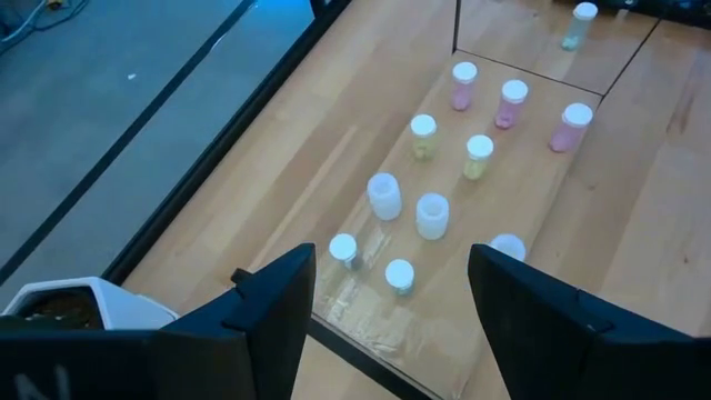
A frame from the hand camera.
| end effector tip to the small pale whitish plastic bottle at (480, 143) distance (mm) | 301 |
